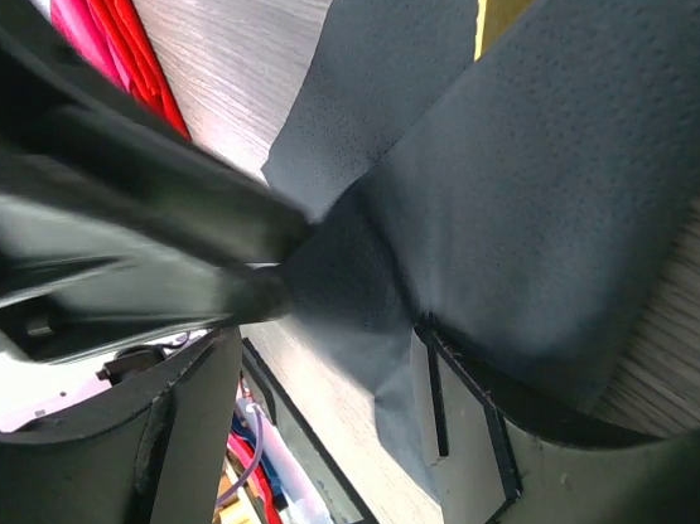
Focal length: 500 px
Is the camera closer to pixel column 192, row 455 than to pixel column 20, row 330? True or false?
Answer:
True.
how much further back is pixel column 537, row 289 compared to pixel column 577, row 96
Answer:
2.3 cm.
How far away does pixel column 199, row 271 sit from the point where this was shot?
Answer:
11.1 cm.
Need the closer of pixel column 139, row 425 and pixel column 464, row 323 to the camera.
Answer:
Pixel column 139, row 425.
